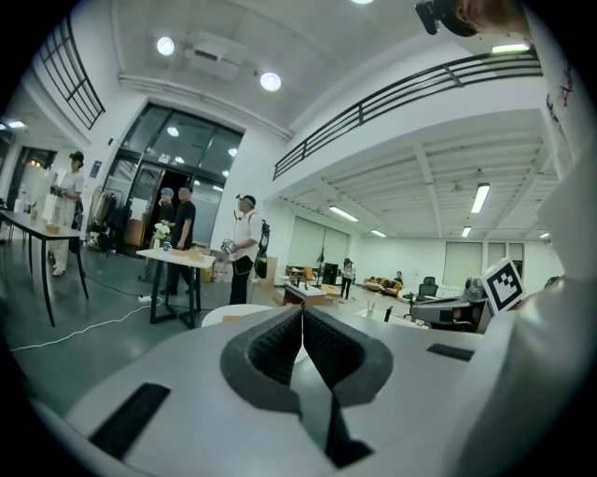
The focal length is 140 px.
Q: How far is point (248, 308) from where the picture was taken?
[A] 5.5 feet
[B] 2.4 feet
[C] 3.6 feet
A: B
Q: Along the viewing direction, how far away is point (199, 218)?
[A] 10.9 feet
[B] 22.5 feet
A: A
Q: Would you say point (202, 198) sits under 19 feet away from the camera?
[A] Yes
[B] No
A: A
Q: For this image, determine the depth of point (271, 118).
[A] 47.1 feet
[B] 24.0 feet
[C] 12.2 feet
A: C
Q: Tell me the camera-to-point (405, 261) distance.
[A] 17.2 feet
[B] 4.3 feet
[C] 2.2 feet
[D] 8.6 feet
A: A
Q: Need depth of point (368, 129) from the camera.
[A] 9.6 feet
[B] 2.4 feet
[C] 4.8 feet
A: C
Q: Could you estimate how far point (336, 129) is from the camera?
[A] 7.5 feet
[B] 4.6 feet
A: A
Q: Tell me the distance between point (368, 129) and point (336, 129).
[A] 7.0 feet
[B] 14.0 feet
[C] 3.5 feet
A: C
